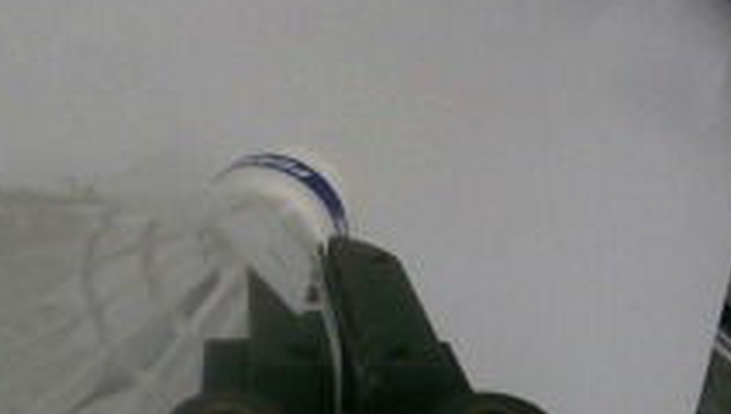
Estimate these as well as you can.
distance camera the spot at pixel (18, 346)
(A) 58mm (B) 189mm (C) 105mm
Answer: C
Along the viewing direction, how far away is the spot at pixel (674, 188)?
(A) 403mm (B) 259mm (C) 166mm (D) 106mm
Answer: B
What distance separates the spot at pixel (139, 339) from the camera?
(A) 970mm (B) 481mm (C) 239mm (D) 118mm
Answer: D
